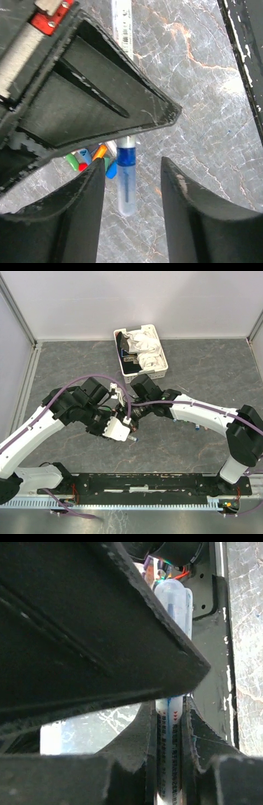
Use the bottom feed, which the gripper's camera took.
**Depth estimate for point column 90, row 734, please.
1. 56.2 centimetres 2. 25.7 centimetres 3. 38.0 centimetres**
1

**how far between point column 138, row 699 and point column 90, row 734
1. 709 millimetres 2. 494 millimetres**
2

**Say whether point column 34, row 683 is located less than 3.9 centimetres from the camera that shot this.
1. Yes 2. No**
2

